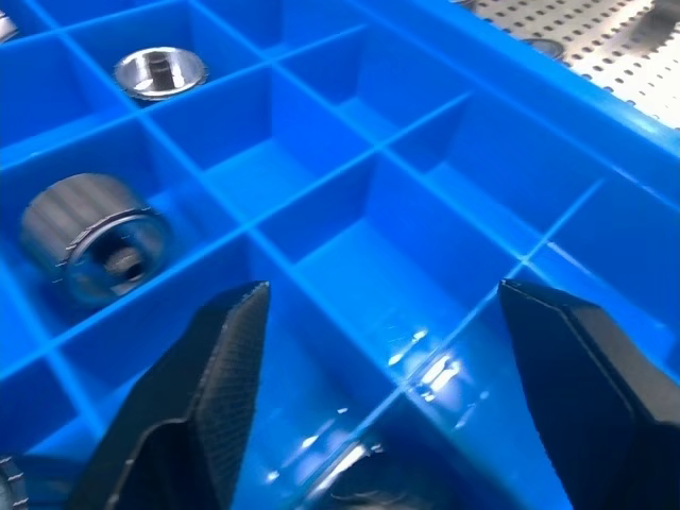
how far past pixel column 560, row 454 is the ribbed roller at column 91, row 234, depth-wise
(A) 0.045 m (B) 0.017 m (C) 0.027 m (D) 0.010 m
A
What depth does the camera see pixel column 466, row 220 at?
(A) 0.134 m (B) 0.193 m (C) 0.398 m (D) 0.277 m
A
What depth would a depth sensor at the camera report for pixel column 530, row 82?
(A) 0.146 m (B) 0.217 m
A
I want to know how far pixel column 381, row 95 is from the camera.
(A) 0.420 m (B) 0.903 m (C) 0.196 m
C
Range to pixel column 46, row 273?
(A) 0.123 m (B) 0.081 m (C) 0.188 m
A
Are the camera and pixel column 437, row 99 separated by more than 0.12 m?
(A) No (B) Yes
B
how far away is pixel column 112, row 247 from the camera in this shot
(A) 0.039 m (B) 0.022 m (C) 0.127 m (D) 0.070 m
C
